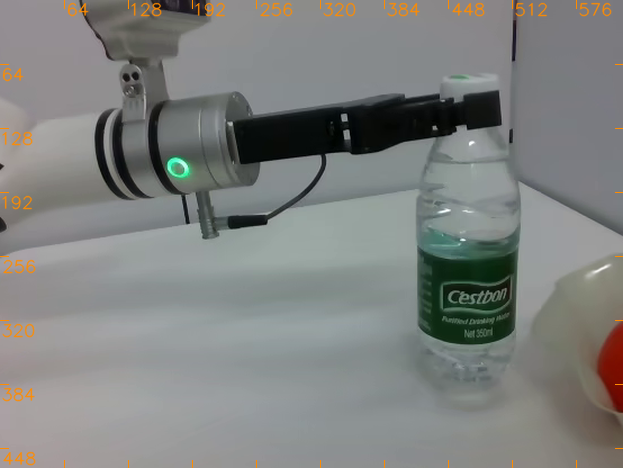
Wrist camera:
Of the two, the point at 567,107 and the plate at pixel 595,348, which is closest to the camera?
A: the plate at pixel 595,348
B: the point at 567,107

A

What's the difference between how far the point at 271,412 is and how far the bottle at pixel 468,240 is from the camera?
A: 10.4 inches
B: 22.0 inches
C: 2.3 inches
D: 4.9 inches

C

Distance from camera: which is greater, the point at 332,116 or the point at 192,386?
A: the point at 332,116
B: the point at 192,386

B

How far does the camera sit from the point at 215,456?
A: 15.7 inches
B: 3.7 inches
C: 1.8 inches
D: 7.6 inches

A

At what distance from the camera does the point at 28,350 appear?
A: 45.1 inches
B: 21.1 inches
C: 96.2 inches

B

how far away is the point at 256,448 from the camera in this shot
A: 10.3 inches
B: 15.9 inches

B

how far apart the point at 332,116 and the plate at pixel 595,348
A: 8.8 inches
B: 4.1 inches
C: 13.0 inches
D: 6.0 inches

A

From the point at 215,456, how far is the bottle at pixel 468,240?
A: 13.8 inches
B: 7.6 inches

B

